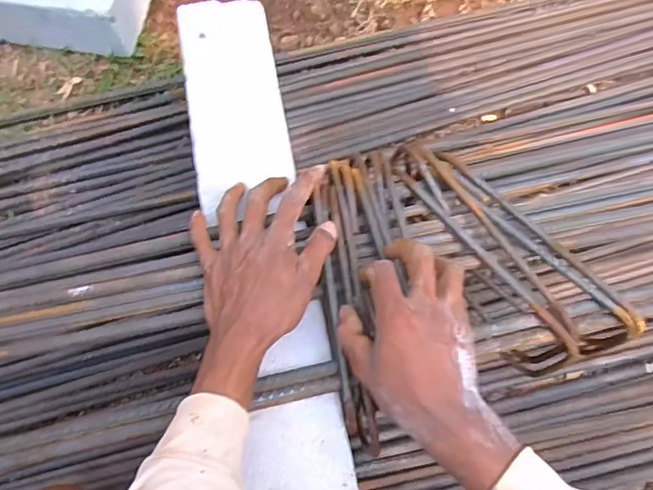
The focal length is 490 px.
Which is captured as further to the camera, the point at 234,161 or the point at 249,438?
the point at 234,161

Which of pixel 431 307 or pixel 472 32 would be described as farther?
pixel 472 32

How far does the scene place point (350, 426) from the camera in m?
0.40

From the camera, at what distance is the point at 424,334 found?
35.7cm

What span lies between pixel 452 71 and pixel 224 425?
69.7 centimetres

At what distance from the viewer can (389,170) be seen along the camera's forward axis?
1.542ft

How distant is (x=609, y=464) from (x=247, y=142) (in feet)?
1.93

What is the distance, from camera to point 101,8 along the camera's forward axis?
0.78 meters

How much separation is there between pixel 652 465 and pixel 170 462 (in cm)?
61.1

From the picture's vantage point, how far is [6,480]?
0.59 meters

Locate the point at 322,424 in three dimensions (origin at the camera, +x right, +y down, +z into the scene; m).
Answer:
(-0.004, 0.153, 0.406)

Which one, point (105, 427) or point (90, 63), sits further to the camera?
point (90, 63)

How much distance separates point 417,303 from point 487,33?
662mm

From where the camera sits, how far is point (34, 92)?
0.85 meters

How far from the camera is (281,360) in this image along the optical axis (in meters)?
0.43

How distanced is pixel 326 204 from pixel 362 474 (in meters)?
0.32

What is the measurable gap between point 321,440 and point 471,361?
13.9 cm

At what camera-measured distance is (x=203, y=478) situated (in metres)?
0.31

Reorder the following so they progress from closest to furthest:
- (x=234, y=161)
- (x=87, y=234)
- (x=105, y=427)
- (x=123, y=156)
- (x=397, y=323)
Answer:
(x=397, y=323) < (x=234, y=161) < (x=105, y=427) < (x=87, y=234) < (x=123, y=156)

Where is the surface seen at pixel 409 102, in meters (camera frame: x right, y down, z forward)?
(0.130, -0.221, 0.808)

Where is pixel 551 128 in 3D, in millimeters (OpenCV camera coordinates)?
(352, -179, 811)

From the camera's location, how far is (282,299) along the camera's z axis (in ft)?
1.29

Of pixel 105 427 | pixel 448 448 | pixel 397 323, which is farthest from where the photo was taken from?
pixel 105 427
